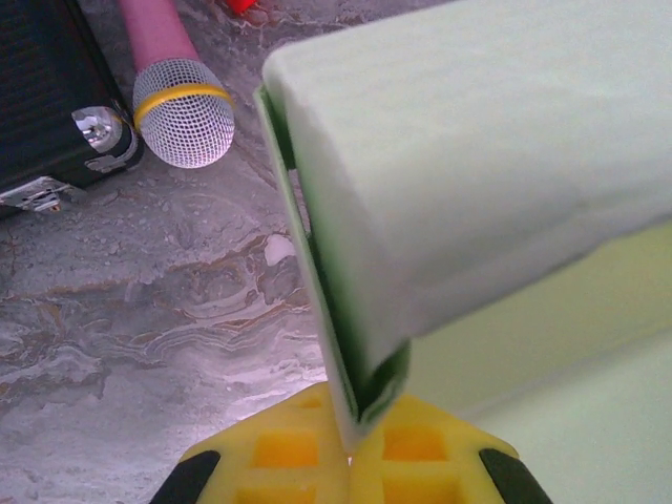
the pink microphone seen at <184, 110> distance from viewpoint - 20.1 centimetres
pixel <102, 203> depth from viewpoint - 24.1 centimetres
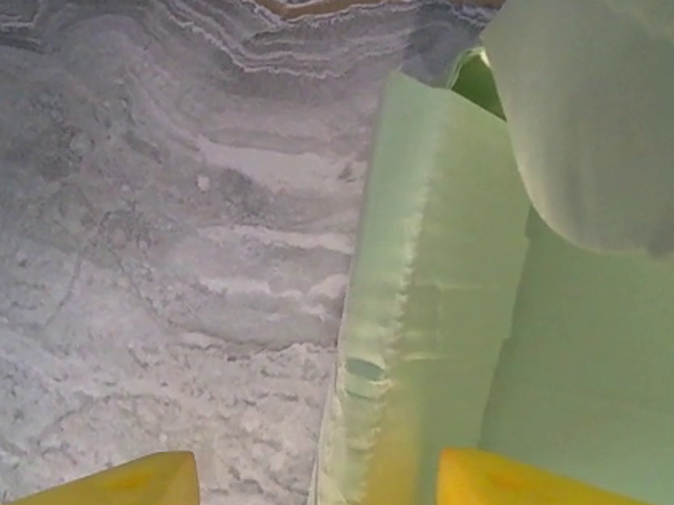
the pale-green thin-card paper box seen at <636, 391> distance from viewpoint - 12.7 centimetres
pixel <2, 243> depth from viewpoint - 11.7 centimetres
